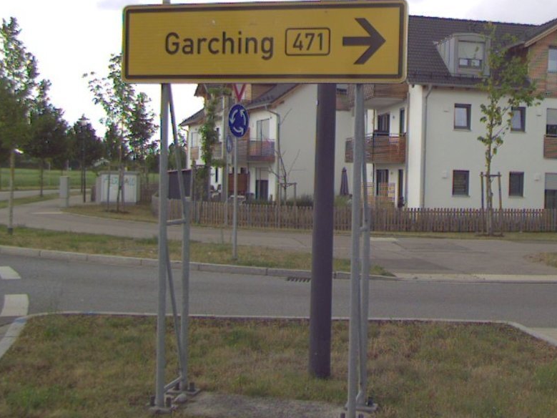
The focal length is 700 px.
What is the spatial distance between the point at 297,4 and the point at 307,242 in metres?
13.9

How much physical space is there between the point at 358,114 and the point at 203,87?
38888mm

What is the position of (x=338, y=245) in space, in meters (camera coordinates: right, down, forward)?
(1.48, 0.84, 17.08)

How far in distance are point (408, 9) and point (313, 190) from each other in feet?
130

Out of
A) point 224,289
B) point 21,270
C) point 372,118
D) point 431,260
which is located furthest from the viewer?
point 372,118

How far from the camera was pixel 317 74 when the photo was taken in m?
4.02

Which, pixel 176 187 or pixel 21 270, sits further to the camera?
pixel 176 187

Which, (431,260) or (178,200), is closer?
(431,260)

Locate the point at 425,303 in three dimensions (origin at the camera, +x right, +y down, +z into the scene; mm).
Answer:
(1797, 1113, 8475)

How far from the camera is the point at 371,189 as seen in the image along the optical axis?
33.0 meters

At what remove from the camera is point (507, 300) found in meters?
9.04

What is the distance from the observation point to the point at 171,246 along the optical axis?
15020 mm

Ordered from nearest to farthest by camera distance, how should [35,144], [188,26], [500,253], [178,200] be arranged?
[188,26] < [500,253] < [178,200] < [35,144]

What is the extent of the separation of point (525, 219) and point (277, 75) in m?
25.6

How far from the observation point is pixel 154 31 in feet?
14.1

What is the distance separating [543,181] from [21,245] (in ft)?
82.3

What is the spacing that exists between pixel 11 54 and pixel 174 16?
15.6 metres

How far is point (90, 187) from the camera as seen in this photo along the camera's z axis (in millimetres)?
41031

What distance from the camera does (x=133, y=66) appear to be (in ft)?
14.2

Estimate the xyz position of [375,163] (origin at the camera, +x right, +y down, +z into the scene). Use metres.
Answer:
(5.37, -2.41, 38.30)

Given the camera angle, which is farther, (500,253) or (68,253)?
(500,253)

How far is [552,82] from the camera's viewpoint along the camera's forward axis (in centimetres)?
3158

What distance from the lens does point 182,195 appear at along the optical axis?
29.5m
